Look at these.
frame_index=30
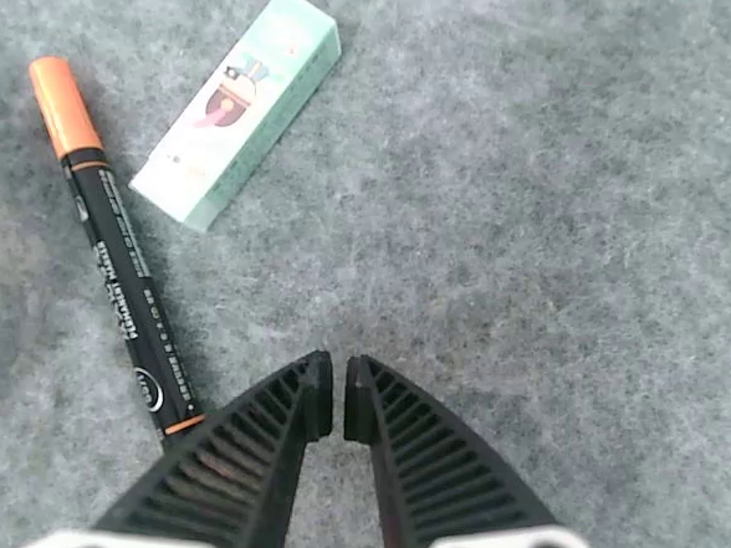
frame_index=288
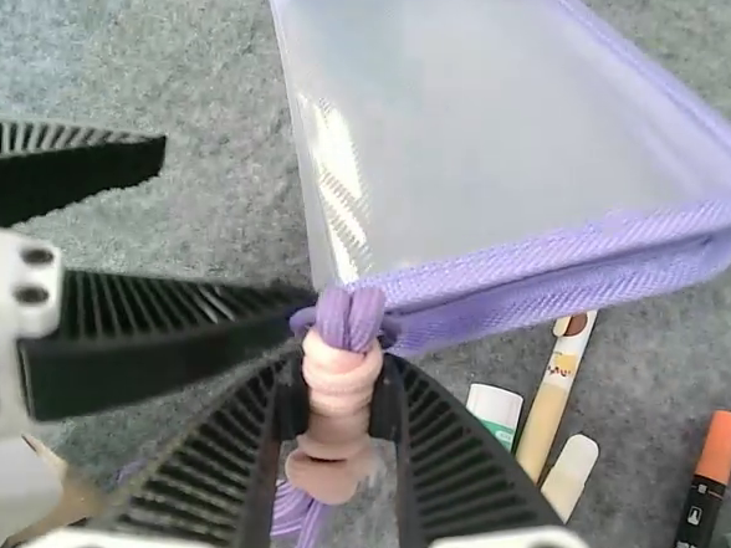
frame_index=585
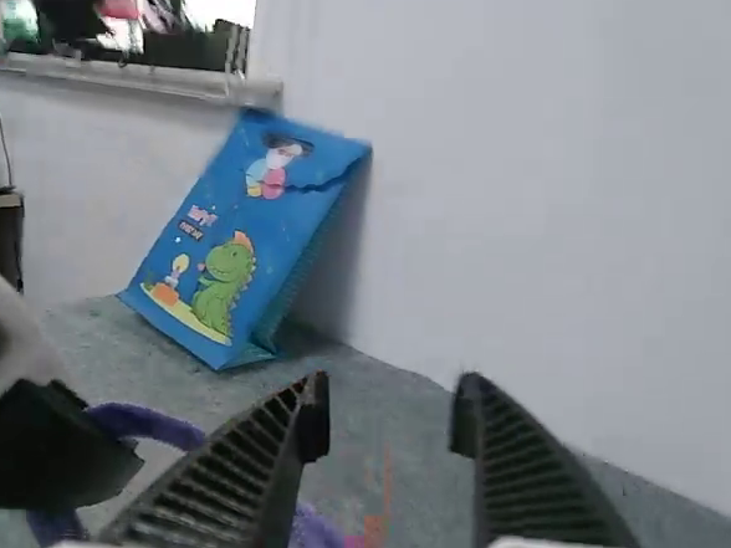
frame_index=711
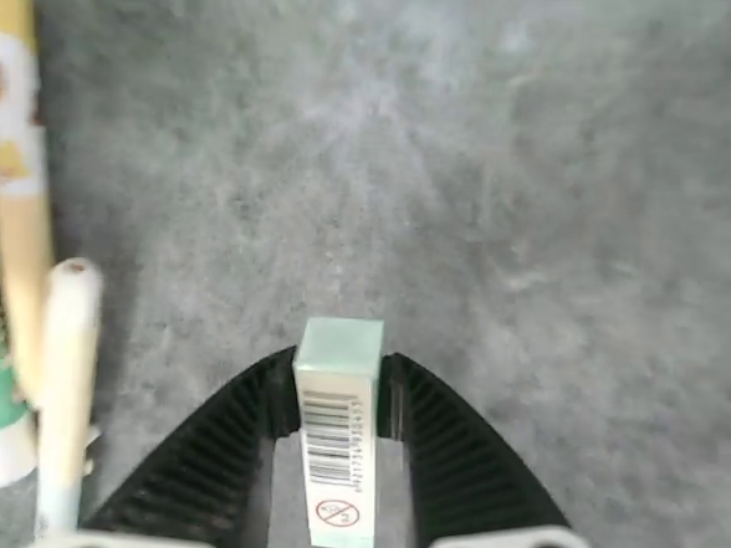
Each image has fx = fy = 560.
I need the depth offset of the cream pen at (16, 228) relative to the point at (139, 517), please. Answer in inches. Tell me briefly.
2.3 inches behind.
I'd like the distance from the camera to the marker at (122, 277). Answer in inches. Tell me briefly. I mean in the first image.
The depth is 5.4 inches.
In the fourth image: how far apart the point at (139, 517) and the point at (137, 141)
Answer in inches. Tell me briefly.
That's roughly 3.4 inches.
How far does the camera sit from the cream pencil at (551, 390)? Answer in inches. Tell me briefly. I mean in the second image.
That's 8.5 inches.
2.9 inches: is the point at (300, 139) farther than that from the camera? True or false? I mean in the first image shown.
true
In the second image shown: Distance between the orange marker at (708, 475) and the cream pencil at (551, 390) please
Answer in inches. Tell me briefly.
~2.4 inches
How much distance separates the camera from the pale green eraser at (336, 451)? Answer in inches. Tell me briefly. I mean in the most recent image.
The camera is 5.0 inches from the pale green eraser at (336, 451).
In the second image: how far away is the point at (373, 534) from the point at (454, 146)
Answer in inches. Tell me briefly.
Approximately 6.5 inches.
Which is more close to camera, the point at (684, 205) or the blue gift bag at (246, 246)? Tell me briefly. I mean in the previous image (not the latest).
The point at (684, 205) is closest.
